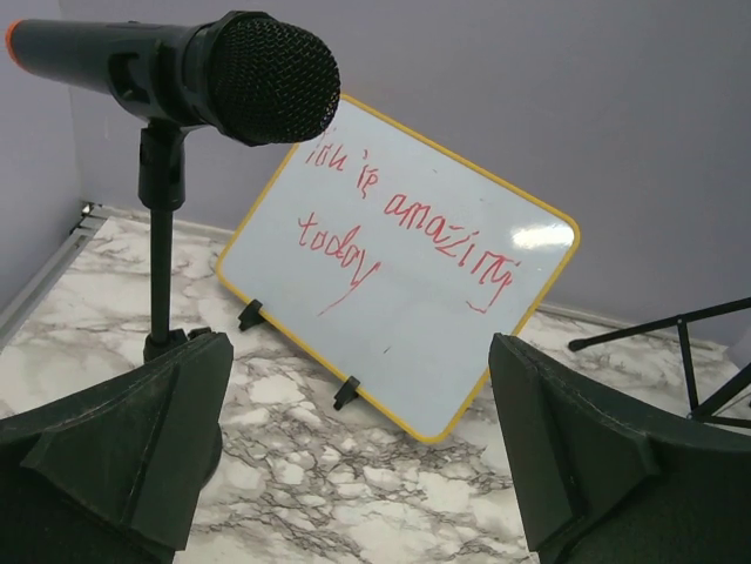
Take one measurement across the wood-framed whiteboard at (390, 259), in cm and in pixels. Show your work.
Real size ≈ 27.8 cm
Edge pixels: (320, 362), (461, 158)
Apparent size = √((461 - 320)² + (362 - 158)²) = 248 px
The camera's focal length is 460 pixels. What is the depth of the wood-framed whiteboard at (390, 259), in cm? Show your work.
Distance = focal length · real size / apparent size = 460 · 27.8 / 248 = 51.6 cm
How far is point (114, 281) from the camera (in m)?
0.548
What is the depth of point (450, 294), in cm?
49.4
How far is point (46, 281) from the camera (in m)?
0.520
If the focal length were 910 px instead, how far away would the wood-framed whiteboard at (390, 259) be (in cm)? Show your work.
Distance = focal length · real size / apparent size = 910 · 27.8 / 248 = 102.0 cm
